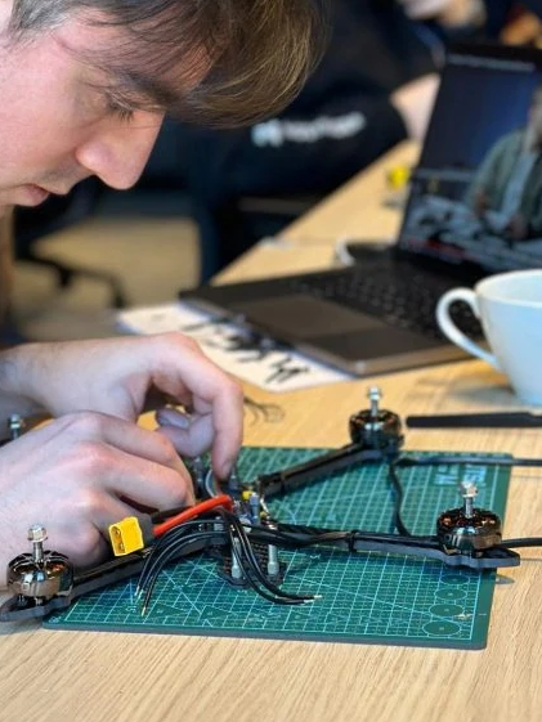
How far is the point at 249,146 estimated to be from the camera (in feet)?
9.58

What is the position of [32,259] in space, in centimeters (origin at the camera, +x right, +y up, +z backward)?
(-54, 23, -348)

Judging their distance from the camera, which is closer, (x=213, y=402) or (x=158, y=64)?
(x=158, y=64)

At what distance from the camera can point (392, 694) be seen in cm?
88

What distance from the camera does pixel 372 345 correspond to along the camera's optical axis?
1.57 meters

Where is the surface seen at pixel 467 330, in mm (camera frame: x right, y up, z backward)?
(201, 32, -1592)

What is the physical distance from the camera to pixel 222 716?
0.86m

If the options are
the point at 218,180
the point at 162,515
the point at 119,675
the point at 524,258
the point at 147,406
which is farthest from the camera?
the point at 218,180

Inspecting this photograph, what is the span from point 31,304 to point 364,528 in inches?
132

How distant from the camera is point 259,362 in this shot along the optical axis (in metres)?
1.57

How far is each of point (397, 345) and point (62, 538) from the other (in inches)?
24.6

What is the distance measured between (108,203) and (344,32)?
280 centimetres

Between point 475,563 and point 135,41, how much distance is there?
41 centimetres

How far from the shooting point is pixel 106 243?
18.6 feet

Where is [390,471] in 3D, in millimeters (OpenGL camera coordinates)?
(93, -85, -1212)

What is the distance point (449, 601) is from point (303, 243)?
120 centimetres

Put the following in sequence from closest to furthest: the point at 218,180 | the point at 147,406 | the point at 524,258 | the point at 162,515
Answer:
the point at 162,515
the point at 147,406
the point at 524,258
the point at 218,180

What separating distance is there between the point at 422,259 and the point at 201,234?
1.31m

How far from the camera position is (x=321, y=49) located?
121 centimetres

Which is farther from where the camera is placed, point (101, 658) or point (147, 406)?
point (147, 406)

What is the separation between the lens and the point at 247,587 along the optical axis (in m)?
1.02

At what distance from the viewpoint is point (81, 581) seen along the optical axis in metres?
1.01

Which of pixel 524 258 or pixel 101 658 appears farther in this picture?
pixel 524 258
